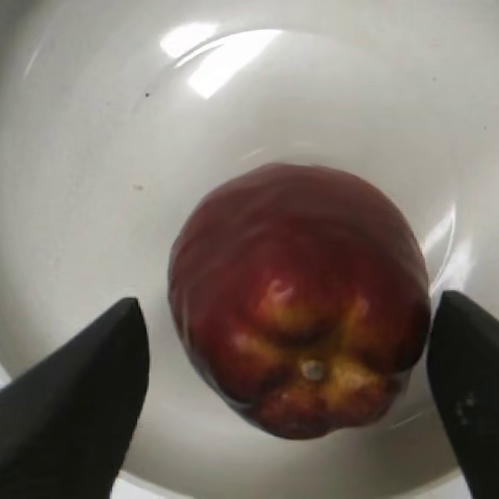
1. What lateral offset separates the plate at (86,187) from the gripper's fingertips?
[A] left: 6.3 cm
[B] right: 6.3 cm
[A]
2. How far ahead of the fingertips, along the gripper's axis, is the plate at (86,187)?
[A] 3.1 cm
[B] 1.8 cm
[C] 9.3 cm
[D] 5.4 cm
[D]
